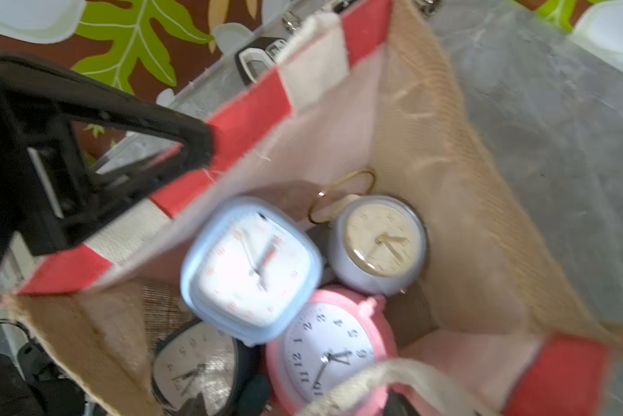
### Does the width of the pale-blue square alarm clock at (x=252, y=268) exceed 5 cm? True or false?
true

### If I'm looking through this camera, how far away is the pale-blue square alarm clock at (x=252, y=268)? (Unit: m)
approx. 0.217 m

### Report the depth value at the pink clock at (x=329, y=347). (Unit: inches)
approx. 9.9 in

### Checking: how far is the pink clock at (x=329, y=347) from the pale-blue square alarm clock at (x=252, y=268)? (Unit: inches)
approx. 3.7 in

